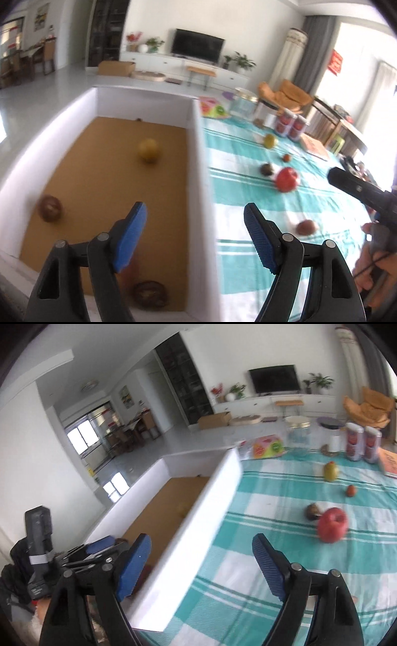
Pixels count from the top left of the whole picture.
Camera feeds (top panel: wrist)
The spot at pixel [164, 85] — depth? Answer: 2.231 meters
the depth at the brown oval fruit at [306, 227]? Answer: 0.278 meters
Is the gap between the camera and the white-walled box at [196, 151] smaller than 0.5 meters? Reply YES or NO. Answer: YES
Which has the larger depth value, the spot at pixel [260, 93] or the spot at pixel [156, 219]? Answer: The spot at pixel [260, 93]
What depth would a depth sensor at the camera report for the spot at pixel [98, 189]? Answer: 0.245 meters
Could you estimate how far the yellow fruit at [148, 150] is from the camera? Answer: 0.315 meters
